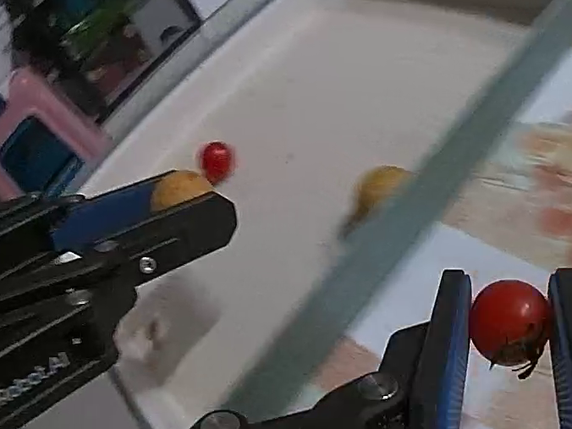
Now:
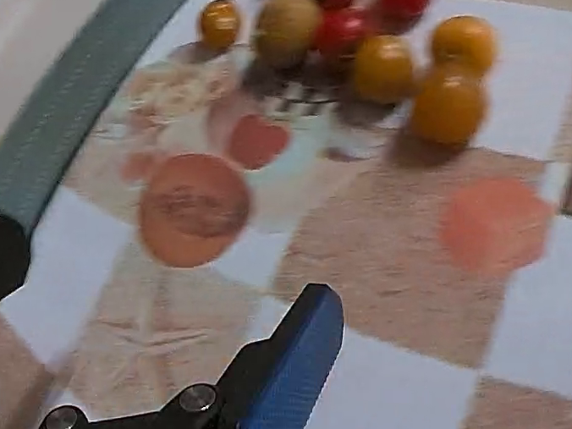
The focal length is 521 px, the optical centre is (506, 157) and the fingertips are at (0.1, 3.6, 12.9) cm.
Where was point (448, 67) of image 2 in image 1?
out of view
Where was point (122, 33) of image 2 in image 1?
[519, 88]
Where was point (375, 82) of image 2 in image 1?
out of view
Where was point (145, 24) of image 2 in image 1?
[534, 82]
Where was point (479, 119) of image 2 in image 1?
out of view
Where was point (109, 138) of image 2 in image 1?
[509, 188]
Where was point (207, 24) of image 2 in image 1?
out of view
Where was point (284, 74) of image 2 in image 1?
out of view
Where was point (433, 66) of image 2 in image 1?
out of view
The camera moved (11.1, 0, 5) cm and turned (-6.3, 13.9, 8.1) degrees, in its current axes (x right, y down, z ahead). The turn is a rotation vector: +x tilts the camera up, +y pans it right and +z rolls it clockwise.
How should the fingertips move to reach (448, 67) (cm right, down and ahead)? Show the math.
Match in image 1: out of view, so can't triangulate
Estimated depth ~ 14.6 cm
Right of the camera = (x - centre x) * depth / focal length = (448 - 506) * 14.6 / 521 = -1.6 cm
Down from the camera = (y - centre y) * depth / focal length = (67 - 157) * 14.6 / 521 = -2.5 cm
Offset = (right, down, depth) - fingertips = (-1.6, -2.5, 14.6) - (0.1, 3.6, 12.9) = (-1.7, -6.1, 1.7) cm
Between the fingers? no
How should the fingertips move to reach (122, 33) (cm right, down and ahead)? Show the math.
Match in image 1: (519, 88)
Lens distortion: too large to triangulate
Estimated depth ~ 17.6 cm
Right of the camera ~ -16.6 cm
Down from the camera ~ -5.4 cm
Offset = (right, down, depth) - fingertips = (-16.6, -5.4, 17.6) - (0.1, 3.6, 12.9) = (-16.7, -9.0, 4.7) cm
Between the fingers? no
